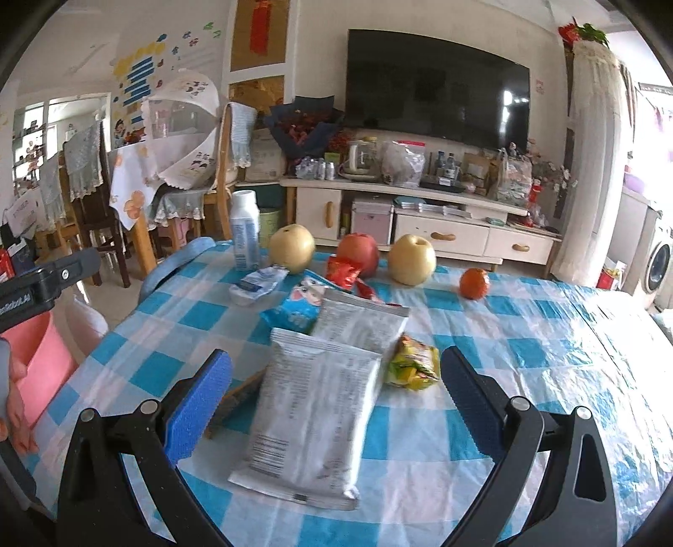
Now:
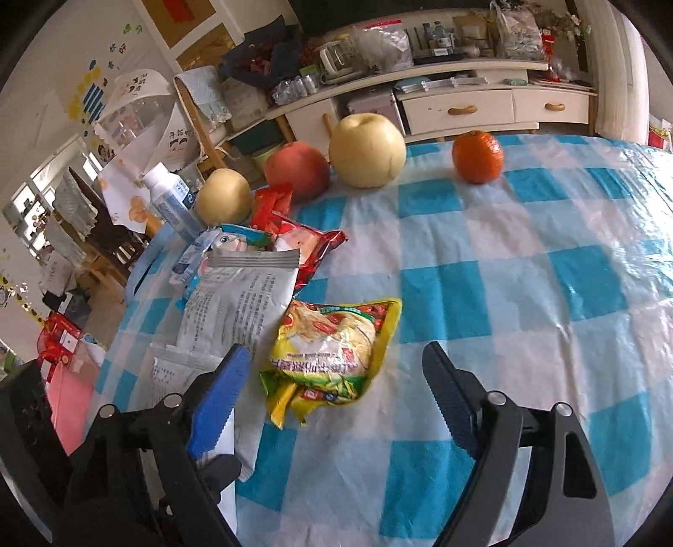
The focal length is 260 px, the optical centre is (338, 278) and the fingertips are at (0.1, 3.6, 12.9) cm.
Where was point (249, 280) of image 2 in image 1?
[377, 316]
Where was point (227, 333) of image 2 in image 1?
[360, 341]
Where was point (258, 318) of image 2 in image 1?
[385, 337]
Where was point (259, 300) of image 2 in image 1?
[387, 328]
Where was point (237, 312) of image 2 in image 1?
[371, 331]
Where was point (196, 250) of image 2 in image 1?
[264, 279]
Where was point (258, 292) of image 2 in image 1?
[386, 323]
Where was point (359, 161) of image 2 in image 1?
[414, 267]
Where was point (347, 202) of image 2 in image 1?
[392, 289]
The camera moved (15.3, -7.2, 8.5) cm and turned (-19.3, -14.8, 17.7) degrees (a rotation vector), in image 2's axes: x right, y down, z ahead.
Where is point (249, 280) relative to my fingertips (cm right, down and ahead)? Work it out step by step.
Match in image 1: (377, 316)
Lens distortion: small
Corrected for the turn = (377, 316) rotated by (19.3, 14.8, -17.7) degrees = (448, 202)
Shift in x = 448 - 249 = 199 px
Pixels from centre = 448 - 338 = 110 px
Depth = (focal length · move right - pixels from centre · move ahead) / shift = (260 · 15.3 - 110 · 8.5) / 199 = (3978 - 935) / 199 = 3043 / 199 = 15.3 cm
Right of the camera ≈ -5.4 cm
Down from the camera ≈ 0.1 cm
From the fingertips = (right, down, depth) - fingertips = (-5.4, 0.1, 15.3) - (0.1, 3.6, 12.9) = (-5.5, -3.5, 2.4) cm
Is that point where the fingertips would close? no
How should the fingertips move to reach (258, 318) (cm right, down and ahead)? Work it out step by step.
Match in image 1: (385, 337)
Lens distortion: small
Corrected for the turn = (385, 337) rotated by (19.3, 14.8, -17.7) degrees = (462, 221)
Shift in x = 462 - 258 = 204 px
Pixels from centre = 462 - 338 = 124 px
Depth = (focal length · move right - pixels from centre · move ahead) / shift = (260 · 15.3 - 124 · 8.5) / 204 = (3978 - 1054) / 204 = 2924 / 204 = 14.3 cm
Right of the camera ≈ -4.6 cm
Down from the camera ≈ 2.3 cm
From the fingertips = (right, down, depth) - fingertips = (-4.6, 2.3, 14.3) - (0.1, 3.6, 12.9) = (-4.7, -1.3, 1.4) cm
Is that point where the fingertips would close? no
